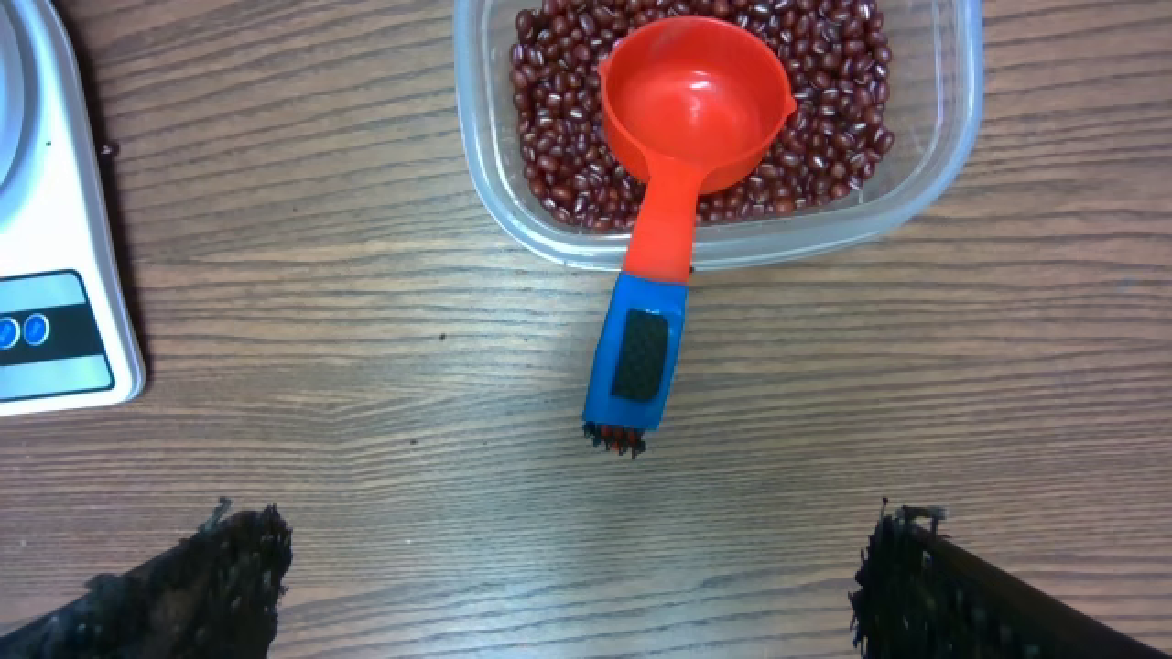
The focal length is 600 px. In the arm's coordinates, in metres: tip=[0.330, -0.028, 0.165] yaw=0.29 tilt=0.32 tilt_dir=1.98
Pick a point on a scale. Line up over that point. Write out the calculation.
Scale: pixel (70, 357)
Spot straight below the gripper: (593, 420)
Error right in the image ≈ -0.236 m
Error up in the image ≈ 0.003 m
Image right, in the arm's axes = (cos(yaw), sin(yaw)) = (cos(0.29), sin(0.29)) = (0.958, 0.286)
Image up, in the arm's axes = (-sin(yaw), cos(yaw)) = (-0.286, 0.958)
Move = error right · image right + error up · image up = -0.236 · (0.958, 0.286) + 0.003 · (-0.286, 0.958) = (-0.227, -0.065) m
Goal = tip + move = (0.330, -0.028) + (-0.227, -0.065) = (0.103, -0.093) m
Length of the move = √((-0.227)² + (-0.065)²) = 0.236 m
Lined up before the move (within 0.02 m)? 0.236 ≥ 0.02, so no
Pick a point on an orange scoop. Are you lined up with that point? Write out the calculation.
Orange scoop: pixel (698, 99)
Spot straight below the gripper: (593, 420)
Error right in the image ≈ 0.038 m
Error up in the image ≈ 0.107 m
Image right, in the arm's axes = (cos(yaw), sin(yaw)) = (cos(0.29), sin(0.29)) = (0.958, 0.286)
Image up, in the arm's axes = (-sin(yaw), cos(yaw)) = (-0.286, 0.958)
Move = error right · image right + error up · image up = 0.038 · (0.958, 0.286) + 0.107 · (-0.286, 0.958) = (0.006, 0.113) m
Goal = tip + move = (0.330, -0.028) + (0.006, 0.113) = (0.336, 0.085) m
Length of the move = √(0.006² + 0.113²) = 0.113 m
Lined up (within 0.02 m)? 0.113 ≥ 0.02, so no
